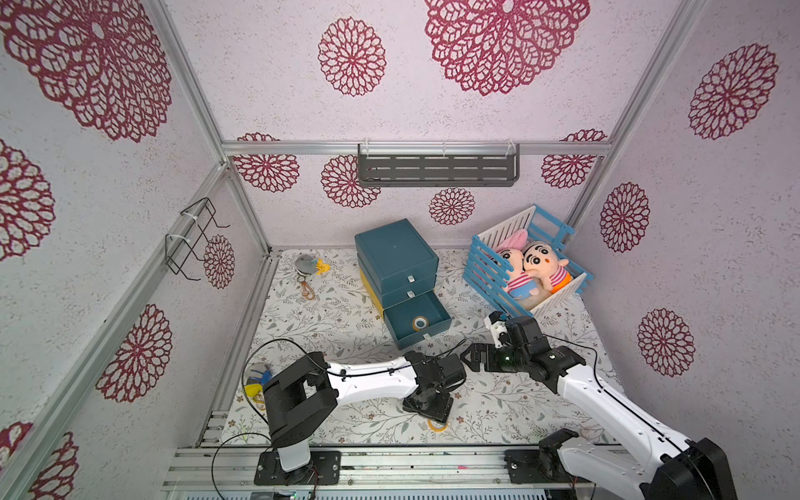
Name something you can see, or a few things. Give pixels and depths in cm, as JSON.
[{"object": "teal drawer cabinet", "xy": [398, 268], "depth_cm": 86.9}, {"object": "yellow tape roll", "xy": [419, 323], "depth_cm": 101.2}, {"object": "grey plush duck toy", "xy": [305, 263], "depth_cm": 109.9}, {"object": "blue white toy crib", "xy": [519, 263], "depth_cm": 98.8}, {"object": "pink plush doll", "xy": [520, 283], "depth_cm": 98.1}, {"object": "red beaded keychain strap", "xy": [307, 291], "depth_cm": 110.4}]
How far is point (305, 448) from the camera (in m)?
0.60
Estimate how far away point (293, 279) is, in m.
1.14
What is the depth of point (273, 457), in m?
0.77
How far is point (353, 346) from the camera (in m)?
0.97
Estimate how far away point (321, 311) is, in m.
1.05
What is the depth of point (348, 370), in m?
0.50
